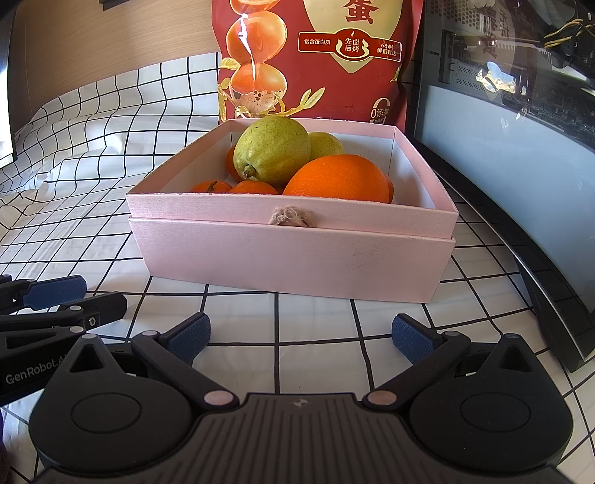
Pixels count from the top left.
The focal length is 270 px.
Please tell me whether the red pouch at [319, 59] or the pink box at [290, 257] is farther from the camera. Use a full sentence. Out of the red pouch at [319, 59] and the pink box at [290, 257], the one further from the camera is the red pouch.
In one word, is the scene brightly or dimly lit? Brightly
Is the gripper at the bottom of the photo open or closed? The gripper is open.
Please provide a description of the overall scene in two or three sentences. A pink box holding orange and yellow-green fruit rests on a white cloth with a black grid pattern. Behind it stands a red package with Chinese text and pictures of eggs, and a dark-framed device with a glossy panel is on the right. Black gripper parts are visible in the foreground, with part of another black device at the left edge.
